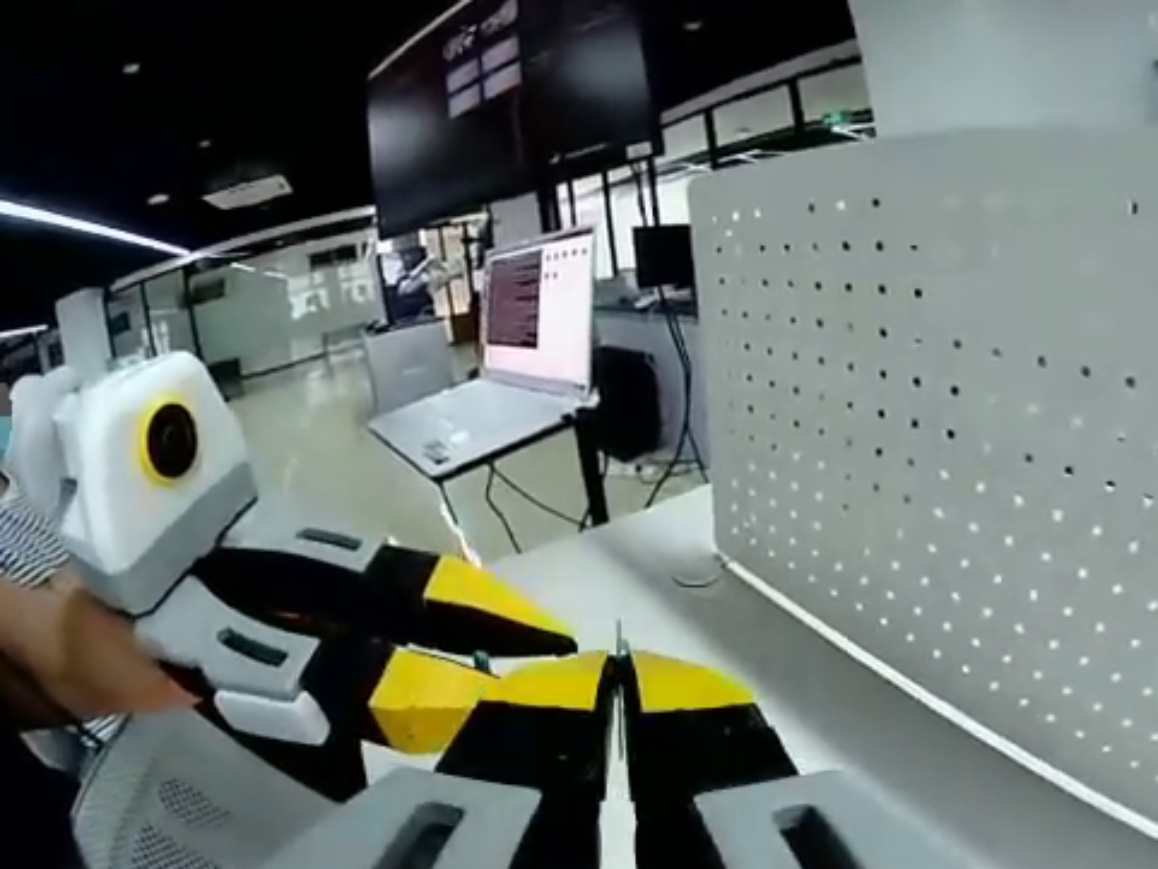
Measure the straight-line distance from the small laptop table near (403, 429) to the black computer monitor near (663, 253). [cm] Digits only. 232.9
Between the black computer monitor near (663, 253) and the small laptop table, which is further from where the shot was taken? black computer monitor
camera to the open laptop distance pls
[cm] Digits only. 79.3
